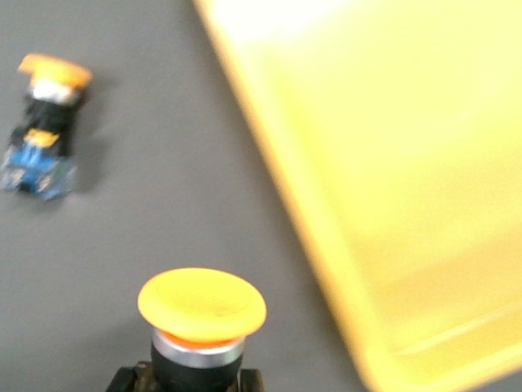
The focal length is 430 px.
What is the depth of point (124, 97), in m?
0.272
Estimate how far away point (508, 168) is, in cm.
27.9
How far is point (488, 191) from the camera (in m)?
0.282
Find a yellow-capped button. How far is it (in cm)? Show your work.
Pixel: (197, 304)
Endpoints: (138, 305), (264, 305)
Size in the image = 264 - 138 = 126 px
Actual size ≈ 3.8 cm
Distance = focal length × actual size / size in the image = 430 × 3.8 / 126 = 13.0 cm
